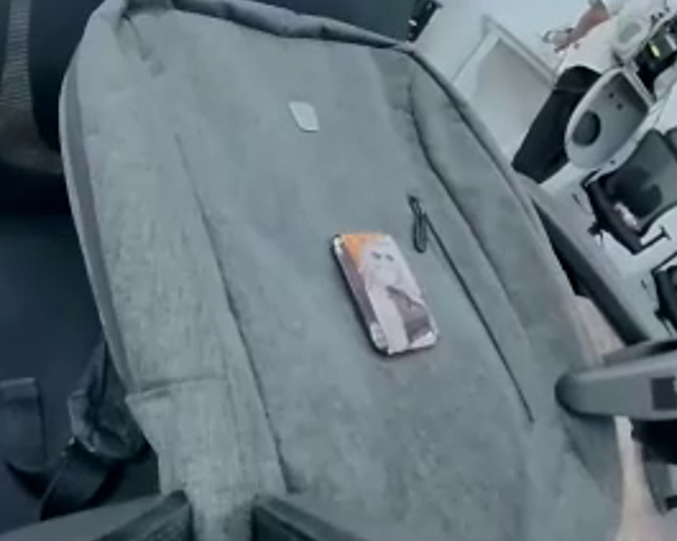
The backpack at pixel column 289, row 304 and the spot at pixel column 466, row 253: how much farther off is the second one, in cm? Answer in JSON.
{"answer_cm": 8.5}
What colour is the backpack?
The backpack is grey.
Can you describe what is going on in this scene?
A large bag fills most of the view, with a small rectangular item bearing a printed picture resting on it. Dark furniture and chairs can be seen in the bright room behind. Parts of what looks like a gripper reach in at the edges.
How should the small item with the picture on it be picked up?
Gently, gripping it by its side edges.
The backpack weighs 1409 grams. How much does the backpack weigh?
1409 grams.
